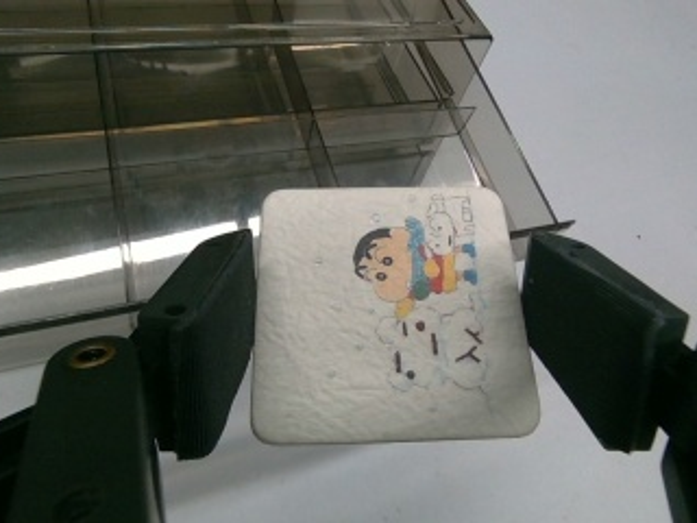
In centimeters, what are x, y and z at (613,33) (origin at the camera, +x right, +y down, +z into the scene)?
(24.3, -20.9, 42.5)

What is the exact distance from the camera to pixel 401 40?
18.5 centimetres

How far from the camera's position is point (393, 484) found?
7.86 inches

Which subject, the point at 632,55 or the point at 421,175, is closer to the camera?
the point at 421,175

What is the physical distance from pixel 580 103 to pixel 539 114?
0.151 ft

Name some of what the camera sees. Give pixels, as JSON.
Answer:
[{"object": "cartoon-printed coaster", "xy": [397, 317]}]

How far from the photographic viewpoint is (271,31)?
172 millimetres

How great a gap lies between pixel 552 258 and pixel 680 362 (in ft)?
0.09

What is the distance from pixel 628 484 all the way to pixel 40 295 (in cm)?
28.3

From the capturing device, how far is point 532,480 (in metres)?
0.21

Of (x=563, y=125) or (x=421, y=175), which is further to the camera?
(x=563, y=125)

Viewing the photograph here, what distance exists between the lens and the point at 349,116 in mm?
192

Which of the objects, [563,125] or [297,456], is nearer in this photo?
[297,456]

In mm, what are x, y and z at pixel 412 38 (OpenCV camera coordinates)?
(26, -89, 187)

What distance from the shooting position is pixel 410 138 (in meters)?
0.20

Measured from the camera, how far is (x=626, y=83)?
38.8 cm

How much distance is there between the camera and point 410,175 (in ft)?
0.63

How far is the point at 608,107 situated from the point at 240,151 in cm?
31.1
